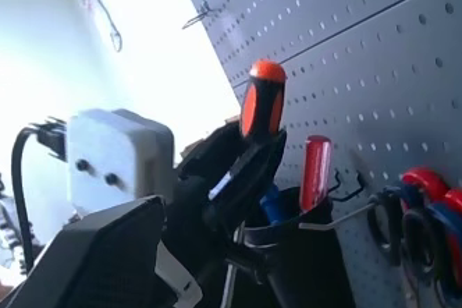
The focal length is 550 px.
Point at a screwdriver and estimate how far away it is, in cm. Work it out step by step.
Position in the image: (263, 101)
Opposite edges: (256, 143), (270, 61)
Apparent span = √((270 − 256)² + (143 − 61)²) = 83 px
True span ≈ 4.9 cm
Depth = focal length × true span ÷ apparent span = 550 × 4.9 ÷ 83 = 32.5 cm
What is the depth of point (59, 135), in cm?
25.7
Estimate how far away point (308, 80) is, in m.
0.46
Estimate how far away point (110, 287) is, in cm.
8.0
